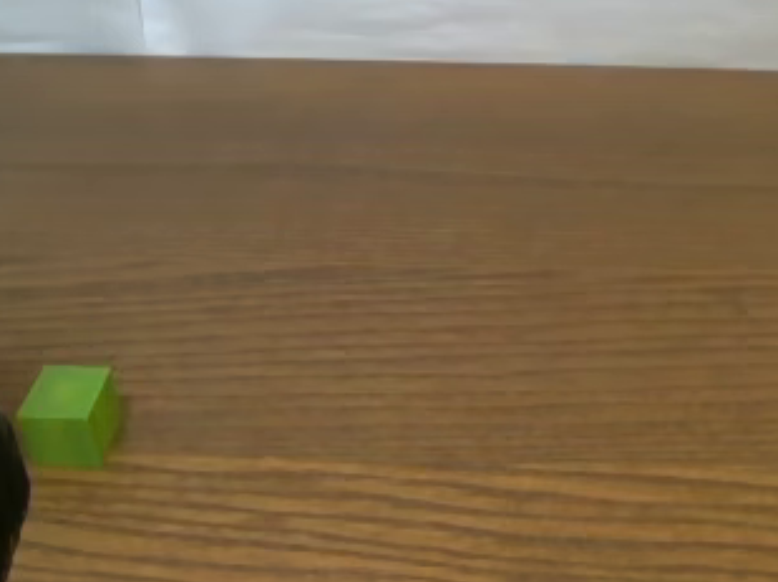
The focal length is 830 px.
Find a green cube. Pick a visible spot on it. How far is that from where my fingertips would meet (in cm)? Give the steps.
Where the fingertips would meet: pixel (424, 461), depth ≈ 9.9 cm
Green cube: pixel (69, 414), depth ≈ 30.3 cm
Forward = object depth - fingertip depth = 30.3 - 9.9 = 20.4 cm
Right of the fingertips ≈ -13.0 cm
Down from the fingertips ≈ 4.6 cm
Distance = sqrt(forward^2 + right^2 + down^2) = sqrt(20.4^2 + (-13.0)^2 + 4.6^2) = 24.6 cm
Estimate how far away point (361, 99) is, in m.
0.59
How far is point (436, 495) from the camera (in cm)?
30.5
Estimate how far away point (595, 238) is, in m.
0.45
